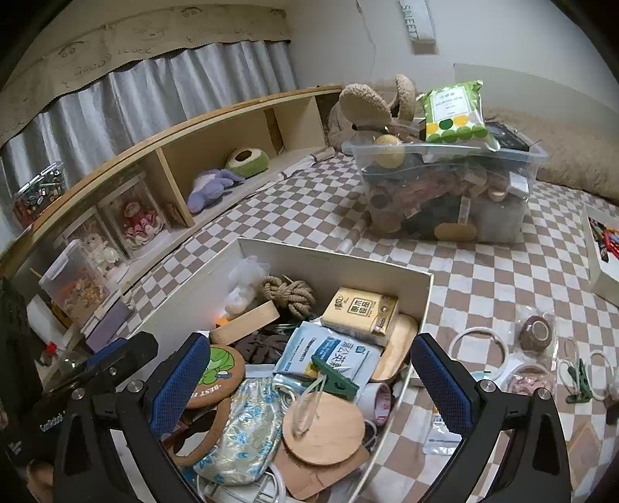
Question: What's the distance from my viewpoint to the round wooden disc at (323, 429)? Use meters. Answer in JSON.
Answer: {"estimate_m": 0.158}

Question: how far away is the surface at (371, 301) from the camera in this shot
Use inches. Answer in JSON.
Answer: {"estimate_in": 9.8}

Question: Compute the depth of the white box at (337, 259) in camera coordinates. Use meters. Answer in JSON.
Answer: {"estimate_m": 0.262}

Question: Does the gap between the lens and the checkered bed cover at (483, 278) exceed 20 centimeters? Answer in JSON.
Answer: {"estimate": true}

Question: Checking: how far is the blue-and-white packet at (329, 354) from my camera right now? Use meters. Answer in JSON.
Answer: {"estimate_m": 0.216}

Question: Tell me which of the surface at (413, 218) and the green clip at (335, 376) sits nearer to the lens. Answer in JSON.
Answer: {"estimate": "green clip at (335, 376)"}

